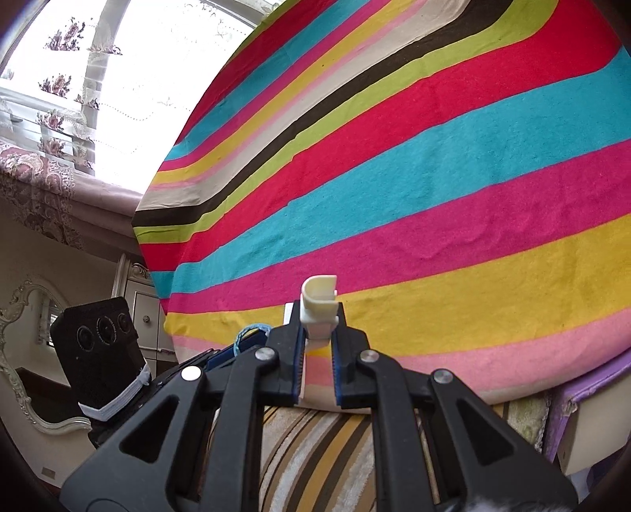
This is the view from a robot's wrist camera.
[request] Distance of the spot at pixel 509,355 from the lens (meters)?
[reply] 0.080 meters
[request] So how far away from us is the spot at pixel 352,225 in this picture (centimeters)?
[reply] 18.4 centimeters
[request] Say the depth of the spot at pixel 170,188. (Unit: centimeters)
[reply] 52.7 centimeters
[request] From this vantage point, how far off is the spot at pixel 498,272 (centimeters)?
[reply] 10.0 centimeters
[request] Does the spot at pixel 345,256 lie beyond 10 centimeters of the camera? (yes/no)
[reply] yes
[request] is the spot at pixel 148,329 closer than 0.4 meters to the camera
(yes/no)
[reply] no
